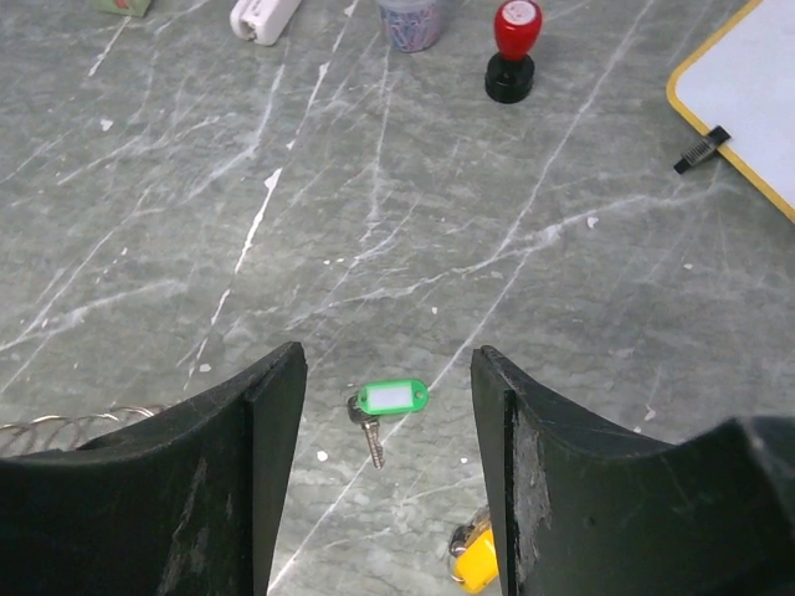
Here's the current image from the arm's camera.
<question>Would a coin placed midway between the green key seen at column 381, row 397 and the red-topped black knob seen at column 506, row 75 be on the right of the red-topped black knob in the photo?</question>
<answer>no</answer>
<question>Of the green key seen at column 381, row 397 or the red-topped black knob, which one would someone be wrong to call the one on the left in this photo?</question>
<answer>the red-topped black knob</answer>
